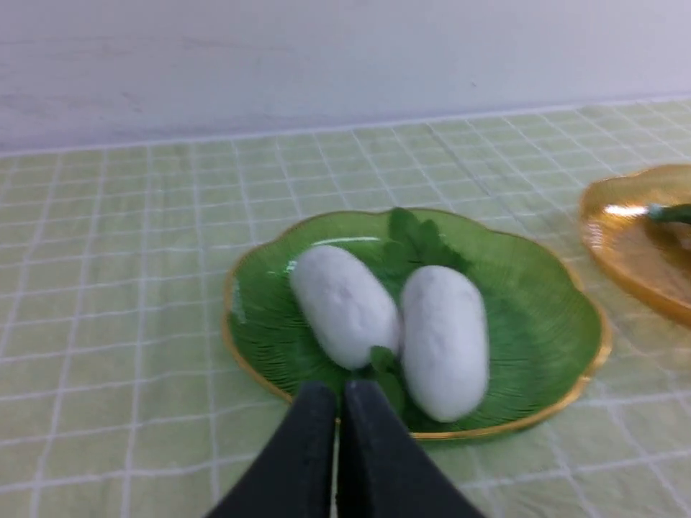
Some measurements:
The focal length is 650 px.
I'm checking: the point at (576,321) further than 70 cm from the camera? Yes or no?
No.
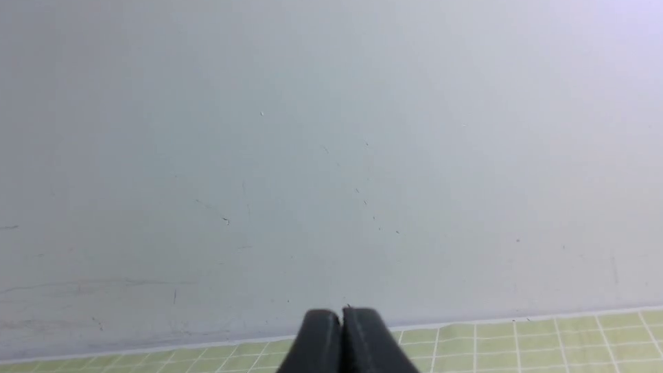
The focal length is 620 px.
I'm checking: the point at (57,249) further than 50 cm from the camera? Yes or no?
Yes.
